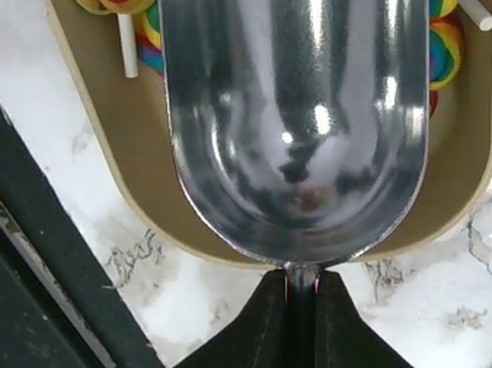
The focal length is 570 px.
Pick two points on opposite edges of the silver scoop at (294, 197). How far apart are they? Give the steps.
Real span ≈ 4.9 cm
Endpoints: (188, 197), (414, 197)
Apparent span = 414 − 188 = 226 px
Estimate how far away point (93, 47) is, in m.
0.14
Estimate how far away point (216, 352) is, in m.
0.09
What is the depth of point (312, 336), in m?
0.10
